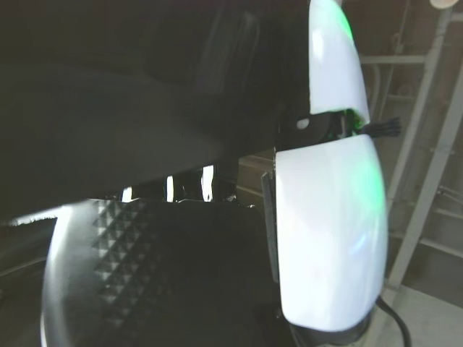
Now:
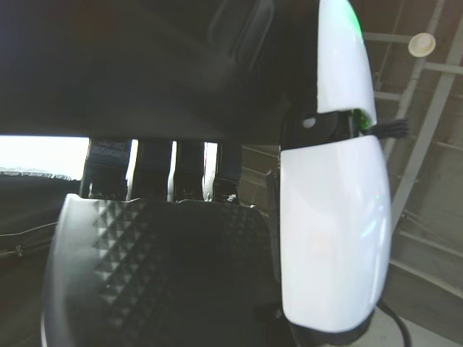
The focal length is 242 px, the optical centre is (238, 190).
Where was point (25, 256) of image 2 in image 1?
[8, 295]
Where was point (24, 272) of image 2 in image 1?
[6, 314]
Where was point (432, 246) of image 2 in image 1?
out of view
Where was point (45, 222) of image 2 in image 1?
[25, 257]
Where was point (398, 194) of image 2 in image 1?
[432, 169]
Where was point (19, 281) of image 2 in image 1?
[1, 324]
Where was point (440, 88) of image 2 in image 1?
out of view
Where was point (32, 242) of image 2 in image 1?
[15, 280]
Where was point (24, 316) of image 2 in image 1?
out of view
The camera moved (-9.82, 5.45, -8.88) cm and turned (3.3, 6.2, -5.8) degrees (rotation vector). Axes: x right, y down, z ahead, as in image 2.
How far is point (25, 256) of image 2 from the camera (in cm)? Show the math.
Match in image 1: (8, 295)
Lens distortion: too large to triangulate
Depth by eye ≈ 51.7 cm
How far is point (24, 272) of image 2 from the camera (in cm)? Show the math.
Match in image 1: (6, 314)
Lens distortion: too large to triangulate
Depth by eye ≈ 49.2 cm
